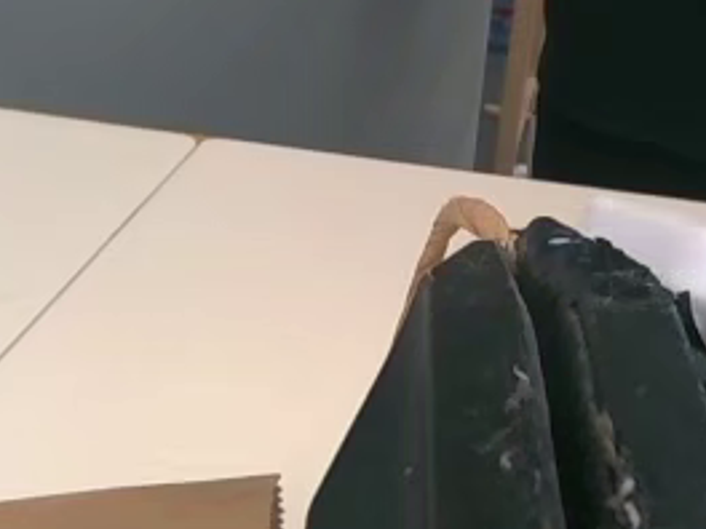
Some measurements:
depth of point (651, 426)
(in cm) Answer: That's 6.4 centimeters.
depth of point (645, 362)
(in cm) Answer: That's 6.9 centimeters.
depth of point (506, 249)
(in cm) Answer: That's 8.8 centimeters.
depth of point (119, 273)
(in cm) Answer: That's 51.6 centimeters.
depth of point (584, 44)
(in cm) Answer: That's 83.5 centimeters.
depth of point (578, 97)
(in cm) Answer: That's 85.3 centimeters.
